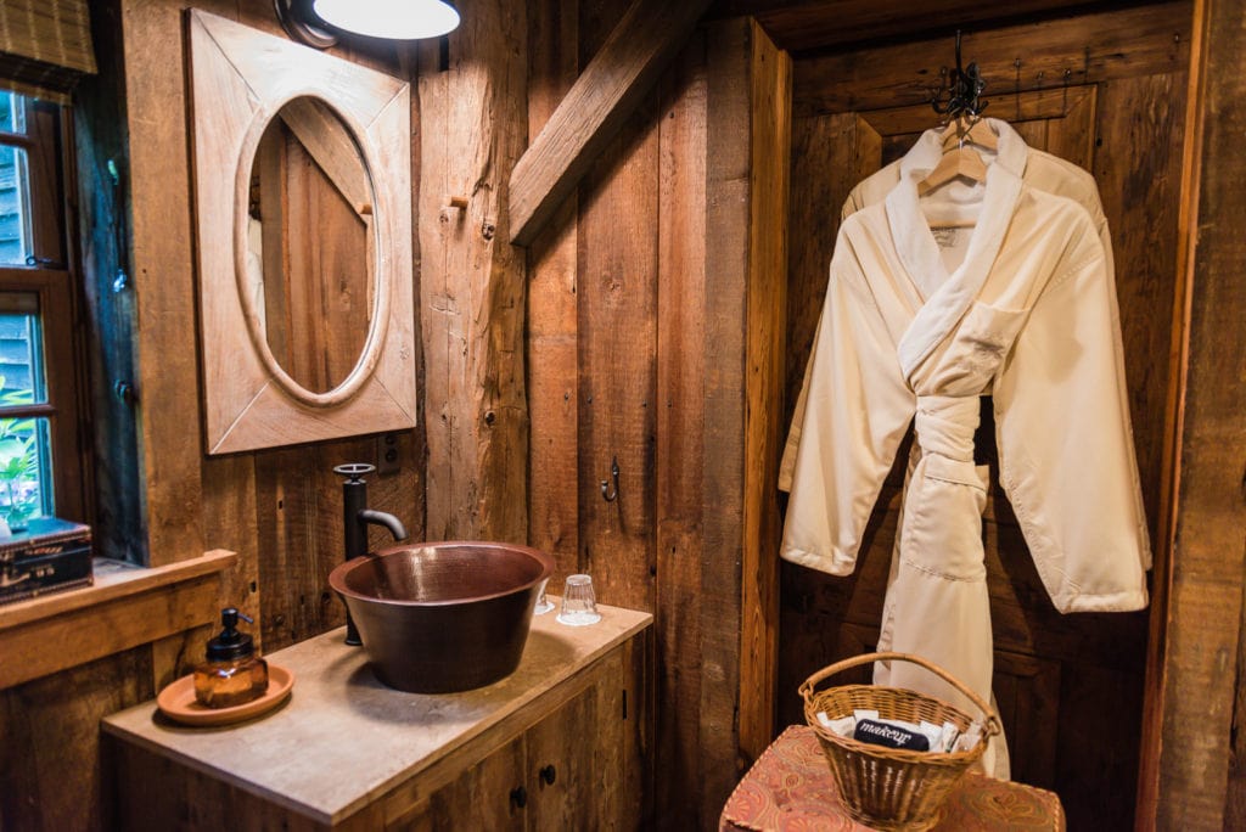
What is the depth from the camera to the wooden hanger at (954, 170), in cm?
153.2
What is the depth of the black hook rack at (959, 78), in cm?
148.7
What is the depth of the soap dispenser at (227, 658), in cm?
122.4
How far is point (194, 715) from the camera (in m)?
1.232
